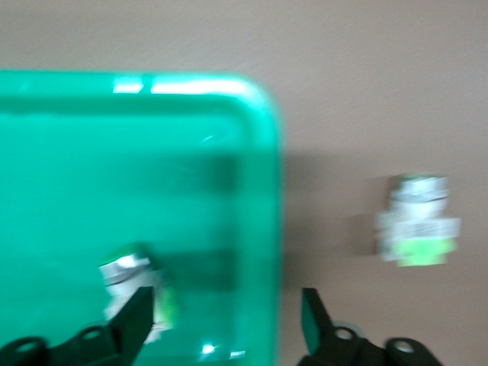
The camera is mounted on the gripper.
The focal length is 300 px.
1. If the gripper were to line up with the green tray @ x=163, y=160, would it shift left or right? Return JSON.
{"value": "left"}
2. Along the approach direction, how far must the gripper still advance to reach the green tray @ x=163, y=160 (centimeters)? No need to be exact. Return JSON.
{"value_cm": 5}
